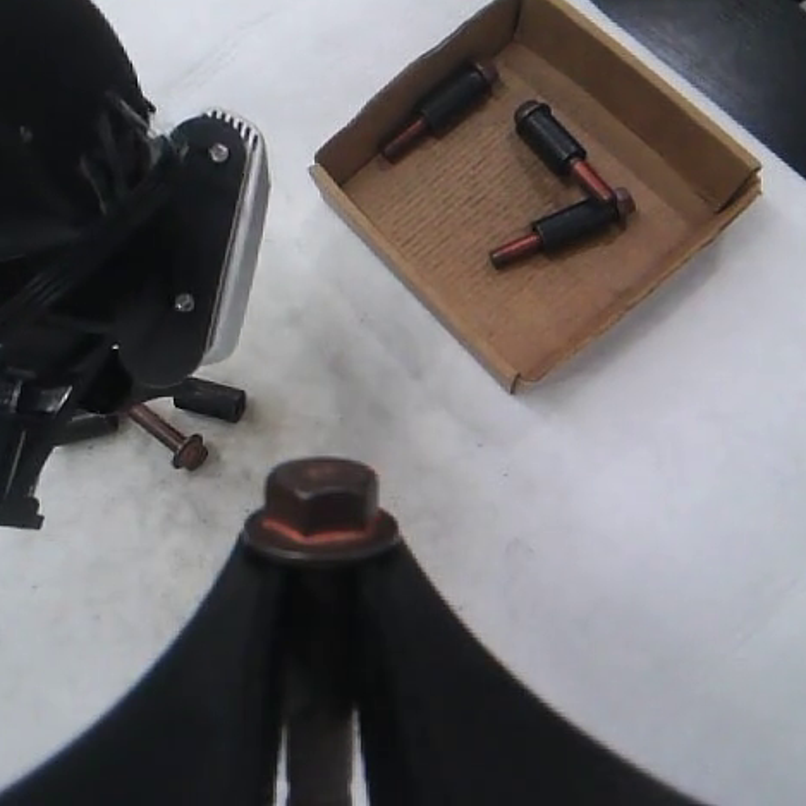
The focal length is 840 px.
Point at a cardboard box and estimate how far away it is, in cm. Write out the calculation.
Position in the image: (432, 212)
Edges: (413, 291), (647, 69)
Apparent size = √((647 − 413)² + (291 − 69)²) = 323 px
Physical size ≈ 15.9 cm
Distance = focal length × physical size ÷ apparent size = 840 × 15.9 ÷ 323 = 41.3 cm
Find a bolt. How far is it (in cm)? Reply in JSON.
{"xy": [188, 449], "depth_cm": 42.3}
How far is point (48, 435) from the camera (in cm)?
28.3
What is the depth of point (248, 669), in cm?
8.0
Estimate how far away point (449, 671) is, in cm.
8.0
